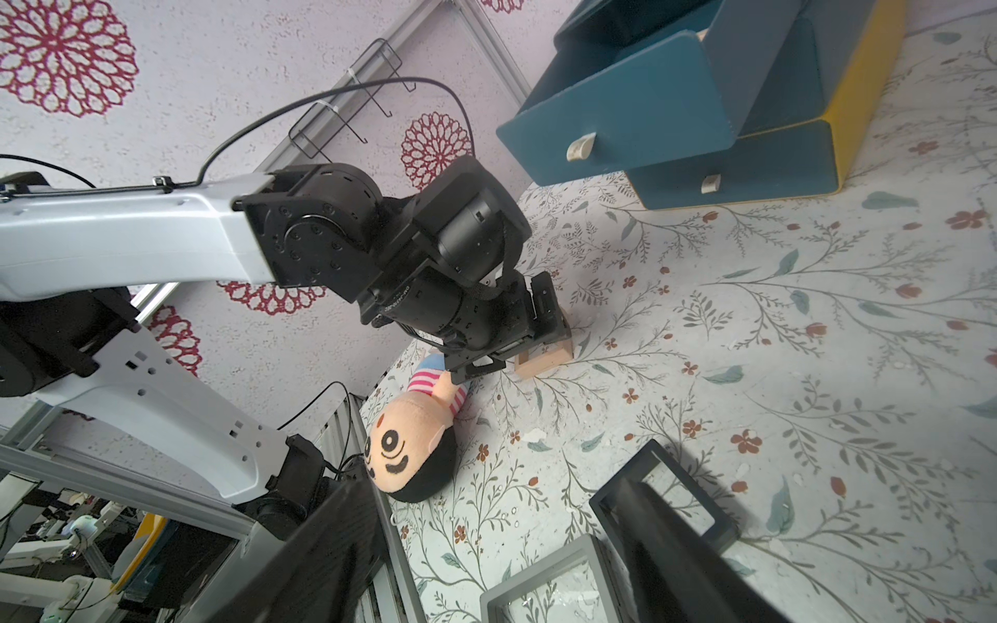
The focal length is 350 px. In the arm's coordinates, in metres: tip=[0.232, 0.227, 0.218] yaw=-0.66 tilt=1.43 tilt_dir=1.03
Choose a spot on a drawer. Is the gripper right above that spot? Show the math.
Drawer: pixel (662, 94)
Going straight down, the gripper lands: below the image
Gap right in the image ~ 0.116 m
Gap up in the image ~ 0.184 m
Image right, in the arm's axes = (cos(yaw), sin(yaw)) = (cos(-0.66), sin(-0.66)) = (0.790, -0.613)
Image up, in the arm's axes = (-sin(yaw), cos(yaw)) = (0.613, 0.790)
Move = gap right * image right + gap up * image up = 0.116 * (0.790, -0.613) + 0.184 * (0.613, 0.790) = (0.204, 0.074) m
New position = tip + move = (0.232, 0.227) + (0.204, 0.074) = (0.436, 0.301) m
Length of the move = sqrt(0.204**2 + 0.074**2) = 0.217 m
Lined up (within 0.02 m)? 0.217 >= 0.02, so no
